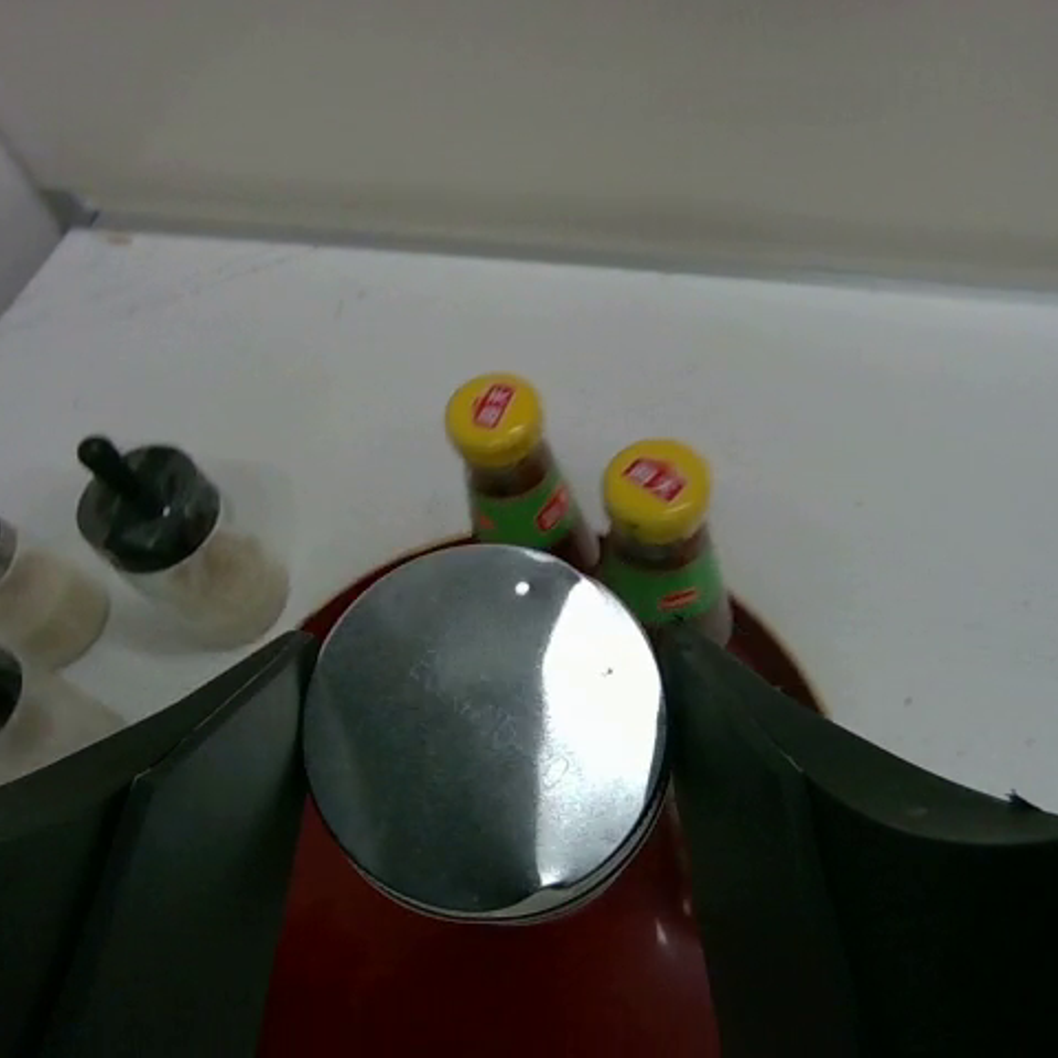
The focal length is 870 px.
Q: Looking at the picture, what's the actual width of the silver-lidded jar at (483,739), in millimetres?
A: roughly 55 millimetres
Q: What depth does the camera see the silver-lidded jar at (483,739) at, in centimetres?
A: roughly 13.0 centimetres
